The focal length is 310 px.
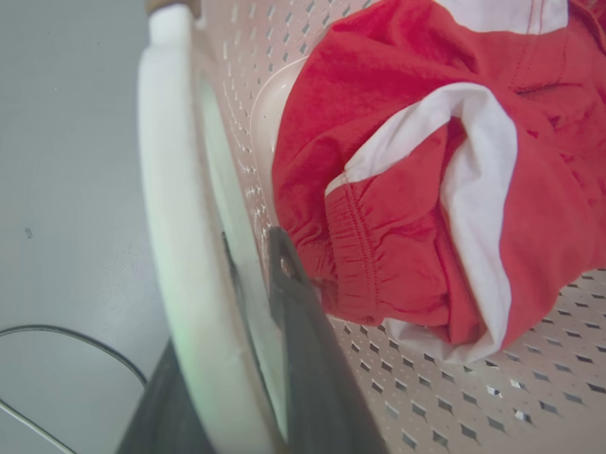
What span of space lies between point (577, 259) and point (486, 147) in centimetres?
8.8

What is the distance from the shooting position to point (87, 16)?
34.2cm

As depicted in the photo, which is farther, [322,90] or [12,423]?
[12,423]

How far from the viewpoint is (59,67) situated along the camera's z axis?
344mm

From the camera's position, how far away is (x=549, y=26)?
0.195 meters

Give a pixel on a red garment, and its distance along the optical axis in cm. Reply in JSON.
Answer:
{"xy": [414, 209], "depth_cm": 18.1}

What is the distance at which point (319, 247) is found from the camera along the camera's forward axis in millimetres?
212

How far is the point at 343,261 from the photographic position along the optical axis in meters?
0.189

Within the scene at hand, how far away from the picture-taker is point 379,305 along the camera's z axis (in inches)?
7.59

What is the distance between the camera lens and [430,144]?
181 millimetres

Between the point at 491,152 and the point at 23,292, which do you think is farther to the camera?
the point at 23,292

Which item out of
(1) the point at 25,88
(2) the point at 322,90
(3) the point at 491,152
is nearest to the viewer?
(3) the point at 491,152

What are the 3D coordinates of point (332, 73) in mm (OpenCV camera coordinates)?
(20, -106, 214)

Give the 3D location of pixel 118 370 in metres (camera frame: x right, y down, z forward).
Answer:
(-0.243, 0.192, 0.382)

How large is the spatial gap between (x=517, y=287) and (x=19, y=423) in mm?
583

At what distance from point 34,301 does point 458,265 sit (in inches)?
19.31

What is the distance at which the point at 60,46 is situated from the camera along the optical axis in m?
0.341

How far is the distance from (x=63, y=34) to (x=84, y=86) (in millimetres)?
71
